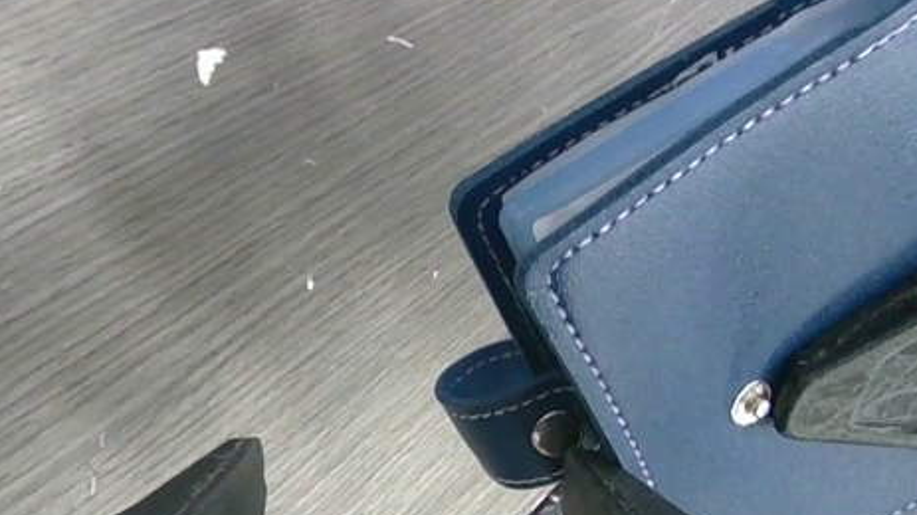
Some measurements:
**How far left or right of the fingertips is the card holder at 725,205?**
right 4.5 cm

**In the approach direction, what's the distance between the fingertips and the card holder at 725,205?**
approximately 1.0 cm

